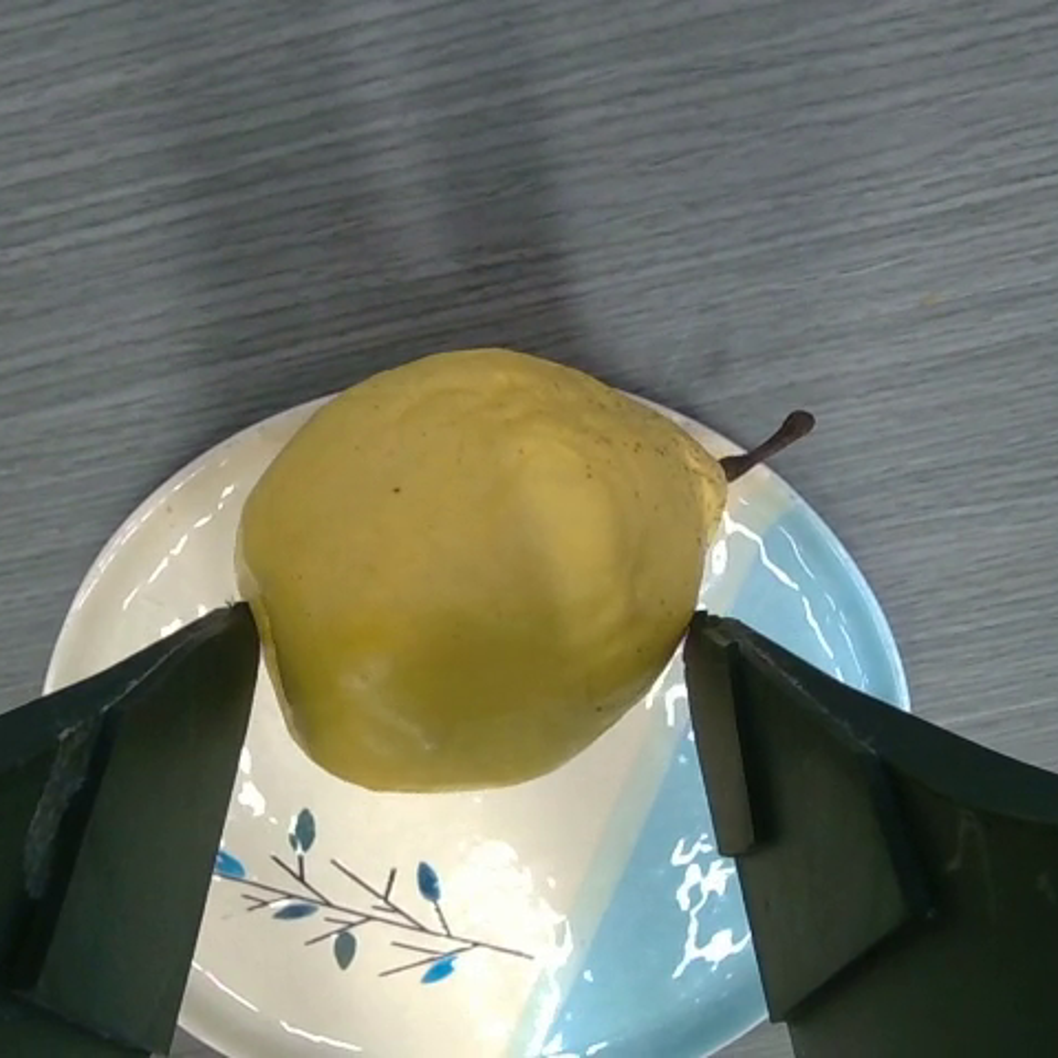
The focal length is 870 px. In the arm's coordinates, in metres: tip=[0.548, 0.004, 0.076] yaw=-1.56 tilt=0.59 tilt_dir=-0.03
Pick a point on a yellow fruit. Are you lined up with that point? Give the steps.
Yellow fruit: at (477, 552)
Going straight down, the gripper lands at: (474, 631)
Offset right in the image: about 0.000 m
Offset up in the image: about 0.021 m
Image right, in the arm's axes = (cos(yaw), sin(yaw)) = (cos(-1.56), sin(-1.56)) = (0.011, -1.000)
Image up, in the arm's axes = (-sin(yaw), cos(yaw)) = (1.000, 0.011)
Move = offset right * image right + offset up * image up = 0.000 * (0.011, -1.000) + 0.021 * (1.000, 0.011) = (0.021, 0.000) m
Target = tip + move = (0.548, 0.004) + (0.021, 0.000) = (0.569, 0.004) m
Distance to move = sqrt(0.021^2 + 0.000^2) = 0.021 m
Lined up (within 0.02 m)? 0.021 >= 0.02, so no
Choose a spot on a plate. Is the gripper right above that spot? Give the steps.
Plate: at (660, 922)
Going straight down, the gripper lands at: (474, 631)
Offset right in the image: about 0.050 m
Offset up in the image: about -0.107 m
Image right, in the arm's axes = (cos(yaw), sin(yaw)) = (cos(-1.56), sin(-1.56)) = (0.011, -1.000)
Image up, in the arm's axes = (-sin(yaw), cos(yaw)) = (1.000, 0.011)
Move = offset right * image right + offset up * image up = 0.050 * (0.011, -1.000) + (-0.107) * (1.000, 0.011) = (-0.106, -0.051) m
Target = tip + move = (0.548, 0.004) + (-0.106, -0.051) = (0.442, -0.047) m
Distance to move = sqrt((-0.106)^2 + (-0.051)^2) = 0.118 m
Lined up (within 0.02 m)? 0.118 >= 0.02, so no
